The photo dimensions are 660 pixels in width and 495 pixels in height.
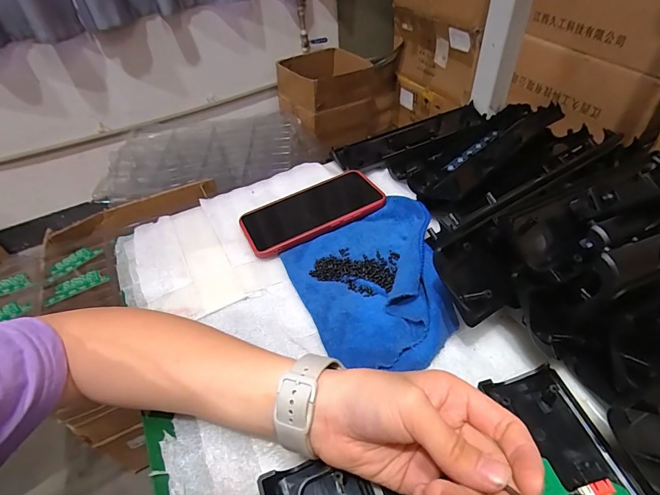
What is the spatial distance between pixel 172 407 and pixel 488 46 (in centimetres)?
57.1

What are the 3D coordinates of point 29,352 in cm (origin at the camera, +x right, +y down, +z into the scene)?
(-20.7, 7.3, 25.9)

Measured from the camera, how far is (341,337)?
0.33 metres

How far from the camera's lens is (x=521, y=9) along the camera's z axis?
479 millimetres

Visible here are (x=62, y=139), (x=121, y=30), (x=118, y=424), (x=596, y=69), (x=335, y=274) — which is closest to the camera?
(x=335, y=274)

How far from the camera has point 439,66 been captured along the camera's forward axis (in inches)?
59.15

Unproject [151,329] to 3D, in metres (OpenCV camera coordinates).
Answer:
(-0.137, 0.063, 0.288)

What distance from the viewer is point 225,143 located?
57.35 inches

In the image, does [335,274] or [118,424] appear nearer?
[335,274]

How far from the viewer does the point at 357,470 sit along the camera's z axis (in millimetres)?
221

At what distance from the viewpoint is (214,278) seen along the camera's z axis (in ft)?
1.28

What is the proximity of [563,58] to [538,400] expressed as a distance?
114.9 cm

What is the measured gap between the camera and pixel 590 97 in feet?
3.69

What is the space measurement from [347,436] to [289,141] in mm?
1303

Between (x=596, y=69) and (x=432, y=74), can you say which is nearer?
(x=596, y=69)

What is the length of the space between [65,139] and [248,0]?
33.24 inches

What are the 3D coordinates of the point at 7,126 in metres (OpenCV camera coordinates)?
(-1.101, -0.414, 1.282)

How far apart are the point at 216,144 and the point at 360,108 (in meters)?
0.64

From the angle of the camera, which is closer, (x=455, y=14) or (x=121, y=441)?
(x=121, y=441)

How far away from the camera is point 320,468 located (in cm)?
25.5

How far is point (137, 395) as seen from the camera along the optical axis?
0.27 m

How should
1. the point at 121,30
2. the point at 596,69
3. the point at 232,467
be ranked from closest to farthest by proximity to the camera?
the point at 232,467, the point at 596,69, the point at 121,30

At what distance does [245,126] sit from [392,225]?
4.012ft
